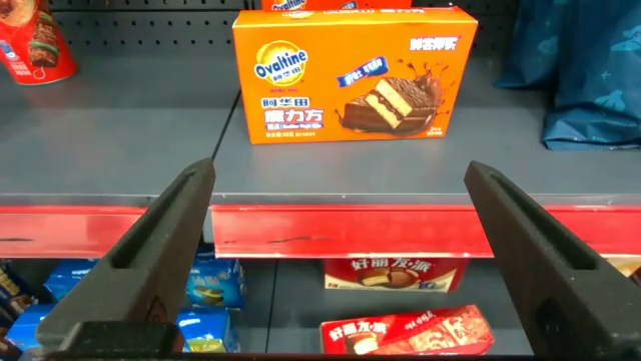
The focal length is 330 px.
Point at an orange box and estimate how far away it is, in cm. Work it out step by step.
Pixel: (351, 73)
Endpoints: (239, 77), (462, 73)
Size in pixels = sqrt((462 - 239)^2 + (77 - 73)^2) = 223 px
Real size: about 21.2 cm
Distance = focal length * real size / size in pixels = 330 * 21.2 / 223 = 31.4 cm
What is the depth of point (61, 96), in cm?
37.4
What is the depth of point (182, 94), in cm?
38.8
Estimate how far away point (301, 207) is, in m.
0.26
